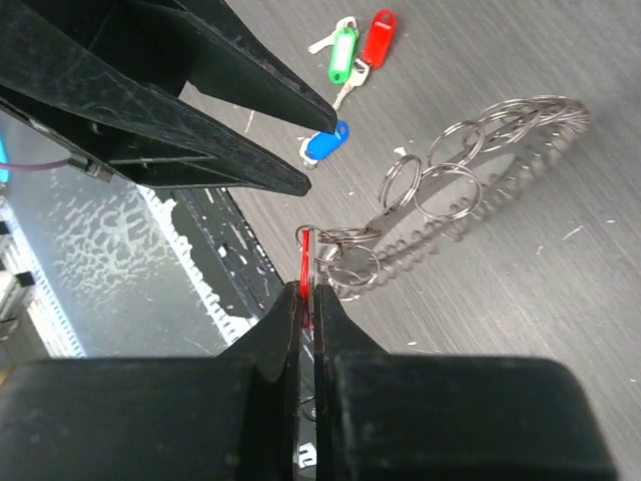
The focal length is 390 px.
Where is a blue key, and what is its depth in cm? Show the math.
Pixel: (324, 144)
Edge pixels: (307, 156), (347, 125)
Apparent size = sqrt((347 - 307)^2 + (156 - 125)^2) = 51 px
Real size ≈ 4.9 cm
Depth = focal length * real size / apparent size = 390 * 4.9 / 51 = 37.5 cm
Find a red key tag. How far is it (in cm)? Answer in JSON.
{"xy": [384, 24], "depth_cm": 33.2}
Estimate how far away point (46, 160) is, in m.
0.645
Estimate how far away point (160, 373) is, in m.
0.034
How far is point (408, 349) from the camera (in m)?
0.390
